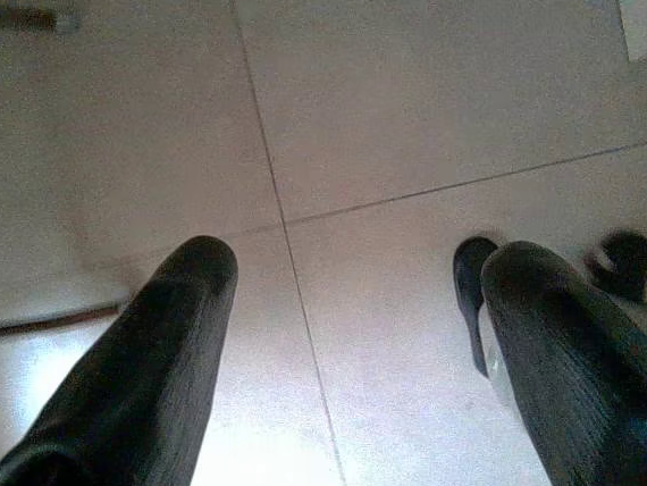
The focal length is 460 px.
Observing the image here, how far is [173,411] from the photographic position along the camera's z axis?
6.5 centimetres

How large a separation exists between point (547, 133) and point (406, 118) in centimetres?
18.6

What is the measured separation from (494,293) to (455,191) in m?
0.540

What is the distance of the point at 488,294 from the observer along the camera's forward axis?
10.0cm

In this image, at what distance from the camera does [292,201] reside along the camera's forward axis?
0.635 meters

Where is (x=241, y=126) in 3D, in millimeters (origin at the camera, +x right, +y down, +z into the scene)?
(-112, -159, 629)

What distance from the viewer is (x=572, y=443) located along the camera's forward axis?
0.069m

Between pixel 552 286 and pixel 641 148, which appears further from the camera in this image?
pixel 641 148

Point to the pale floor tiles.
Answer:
(420, 90)

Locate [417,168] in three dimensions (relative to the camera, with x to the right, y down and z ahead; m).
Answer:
(0.126, -0.100, 0.614)

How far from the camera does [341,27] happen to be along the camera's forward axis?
0.603 meters

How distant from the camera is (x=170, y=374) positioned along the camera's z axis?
6.4 cm

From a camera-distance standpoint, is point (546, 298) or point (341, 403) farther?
point (341, 403)

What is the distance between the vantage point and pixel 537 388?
80 millimetres

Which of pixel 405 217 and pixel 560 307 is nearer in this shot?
pixel 560 307

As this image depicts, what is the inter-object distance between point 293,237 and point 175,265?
554 mm

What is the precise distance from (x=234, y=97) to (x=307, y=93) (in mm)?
100

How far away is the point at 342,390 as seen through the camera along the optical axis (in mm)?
668
